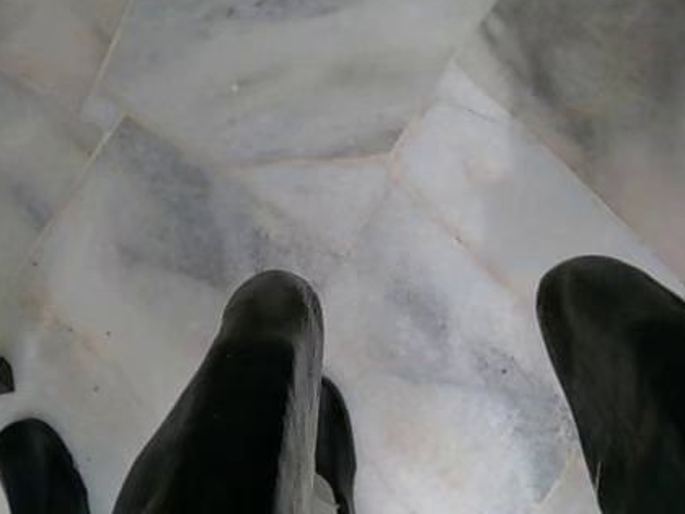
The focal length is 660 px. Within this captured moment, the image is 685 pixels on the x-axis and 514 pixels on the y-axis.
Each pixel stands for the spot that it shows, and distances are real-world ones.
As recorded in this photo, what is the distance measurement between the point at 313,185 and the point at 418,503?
326 mm

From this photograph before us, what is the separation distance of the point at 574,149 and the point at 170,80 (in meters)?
0.414

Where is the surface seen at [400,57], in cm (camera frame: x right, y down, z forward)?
(5.8, -20.1, 66.6)

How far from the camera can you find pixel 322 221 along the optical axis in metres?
0.652

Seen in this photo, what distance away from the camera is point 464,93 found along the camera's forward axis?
0.659 meters

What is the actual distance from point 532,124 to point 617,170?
3.69 inches

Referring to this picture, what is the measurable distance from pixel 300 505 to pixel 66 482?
0.636 metres

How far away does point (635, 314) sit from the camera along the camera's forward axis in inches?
3.18

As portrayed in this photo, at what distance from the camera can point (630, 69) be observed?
655 millimetres

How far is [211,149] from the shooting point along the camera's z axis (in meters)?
0.665

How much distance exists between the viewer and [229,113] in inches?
26.29

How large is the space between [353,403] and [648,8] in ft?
1.607

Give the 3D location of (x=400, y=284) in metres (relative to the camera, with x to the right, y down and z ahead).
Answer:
(0.056, 0.027, 0.643)

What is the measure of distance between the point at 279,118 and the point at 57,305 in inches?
11.57

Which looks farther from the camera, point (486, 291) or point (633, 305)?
point (486, 291)

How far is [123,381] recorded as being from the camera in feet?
2.112

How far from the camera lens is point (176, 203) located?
66.0cm

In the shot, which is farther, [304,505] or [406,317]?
[406,317]

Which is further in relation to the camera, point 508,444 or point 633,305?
point 508,444

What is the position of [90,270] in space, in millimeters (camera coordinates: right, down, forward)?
(-256, 13, 657)

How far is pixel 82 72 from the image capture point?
0.680 metres
